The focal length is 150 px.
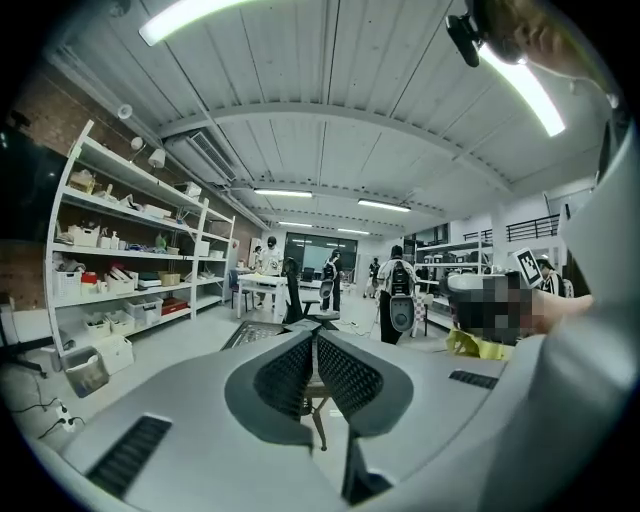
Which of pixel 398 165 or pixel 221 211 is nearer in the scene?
pixel 398 165

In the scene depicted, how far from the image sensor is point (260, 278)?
104.43 inches

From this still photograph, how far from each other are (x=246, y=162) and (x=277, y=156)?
0.664 metres

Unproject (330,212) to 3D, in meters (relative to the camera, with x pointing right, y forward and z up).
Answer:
(0.493, 4.672, 1.373)

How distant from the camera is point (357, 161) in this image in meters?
2.173

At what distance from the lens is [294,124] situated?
155.1 centimetres

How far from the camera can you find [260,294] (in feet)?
10.570

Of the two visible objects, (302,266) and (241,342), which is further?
(302,266)

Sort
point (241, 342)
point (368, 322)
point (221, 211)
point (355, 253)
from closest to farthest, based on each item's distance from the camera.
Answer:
1. point (241, 342)
2. point (368, 322)
3. point (221, 211)
4. point (355, 253)

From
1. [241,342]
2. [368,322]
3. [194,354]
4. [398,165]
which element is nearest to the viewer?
[241,342]

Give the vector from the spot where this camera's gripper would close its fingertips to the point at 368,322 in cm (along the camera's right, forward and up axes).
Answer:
(112.4, 281.0, -137.5)

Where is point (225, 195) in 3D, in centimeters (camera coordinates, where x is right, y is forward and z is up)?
(-206.3, 302.6, 138.3)

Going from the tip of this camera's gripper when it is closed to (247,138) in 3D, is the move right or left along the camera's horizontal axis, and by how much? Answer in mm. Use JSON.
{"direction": "left", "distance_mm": 1011}

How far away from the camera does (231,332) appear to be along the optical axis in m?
1.865

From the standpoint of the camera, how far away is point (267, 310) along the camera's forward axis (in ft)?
9.928

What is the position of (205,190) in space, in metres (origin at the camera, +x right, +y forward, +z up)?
(-2.341, 2.641, 1.389)

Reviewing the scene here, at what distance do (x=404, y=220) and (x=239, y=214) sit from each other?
17.327ft

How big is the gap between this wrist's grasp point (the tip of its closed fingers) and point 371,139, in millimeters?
2355

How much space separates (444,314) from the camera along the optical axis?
2856mm

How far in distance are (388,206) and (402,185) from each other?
51.6 cm

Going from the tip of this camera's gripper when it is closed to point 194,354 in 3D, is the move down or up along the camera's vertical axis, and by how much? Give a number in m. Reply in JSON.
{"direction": "down", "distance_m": 1.042}

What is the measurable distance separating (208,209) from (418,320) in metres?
4.032

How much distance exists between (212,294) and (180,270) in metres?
0.933

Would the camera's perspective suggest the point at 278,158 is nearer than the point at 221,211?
Yes

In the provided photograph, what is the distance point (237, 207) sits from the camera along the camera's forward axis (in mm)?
3747

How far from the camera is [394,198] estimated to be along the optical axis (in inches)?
124.38

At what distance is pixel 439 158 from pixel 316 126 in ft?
6.044
